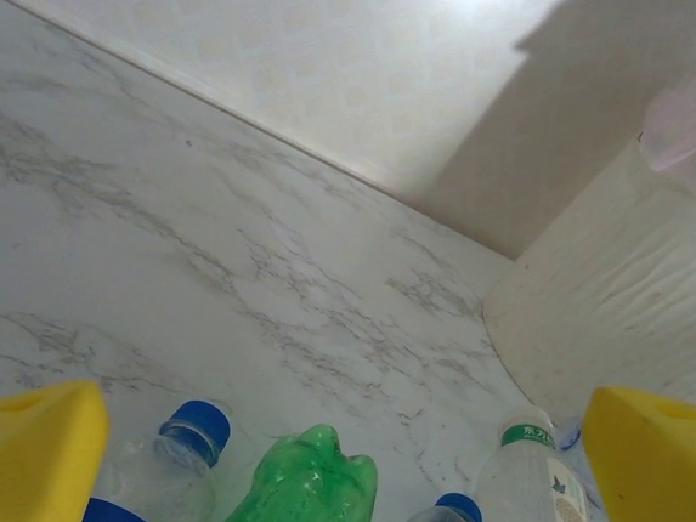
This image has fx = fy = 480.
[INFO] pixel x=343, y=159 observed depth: 57.8 centimetres
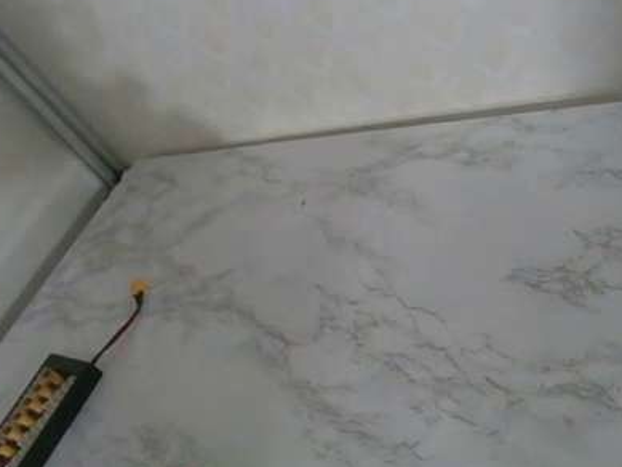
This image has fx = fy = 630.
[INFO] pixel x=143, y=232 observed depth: 70.4 centimetres
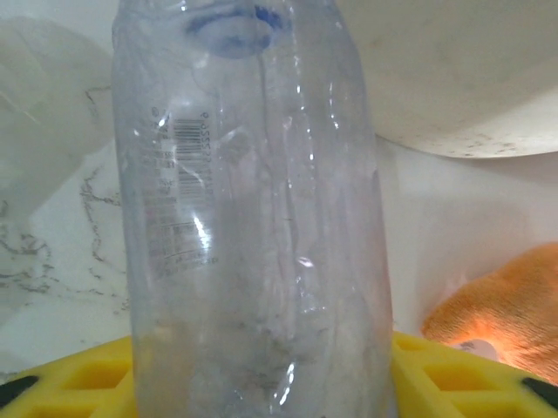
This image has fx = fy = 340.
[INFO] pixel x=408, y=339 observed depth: 8.4 centimetres
